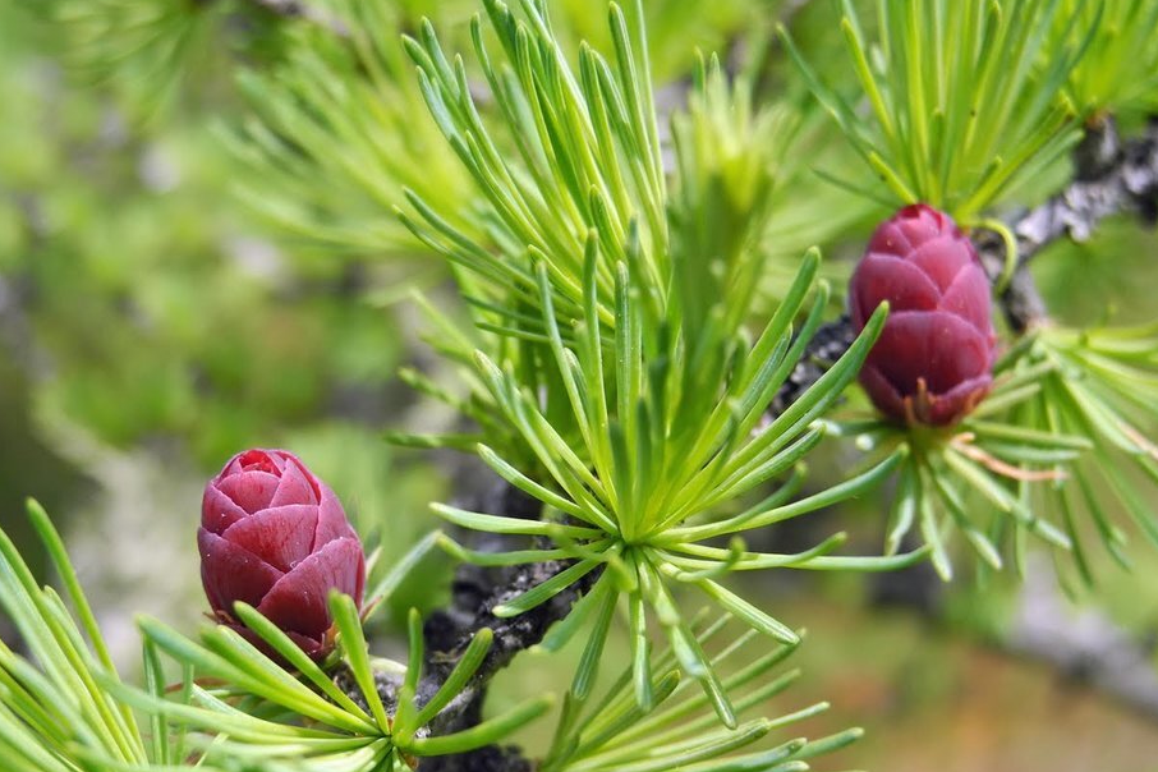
- What is the distance between the camera and the young larch cone @ (924, 318)? Reply in plain English.
- The estimated depth of the young larch cone @ (924, 318) from the camera is 8.1 cm.
- Tell me the distance between the camera and the spot at pixel (927, 31). Reply in plain English.
- From where the picture was taken, the spot at pixel (927, 31) is about 8.2 cm away.
- depth from camera for the spot at pixel (908, 248)
Reply in plain English.
- In this image, the depth of the spot at pixel (908, 248) is roughly 8.2 cm.
- Compute the depth of the spot at pixel (724, 201) in camera coordinates. Reply in plain English.
- In camera coordinates, the spot at pixel (724, 201) has a depth of 5.3 cm.
- Is the spot at pixel (945, 111) less than 10 cm away from where the picture was taken? True or false?
- true
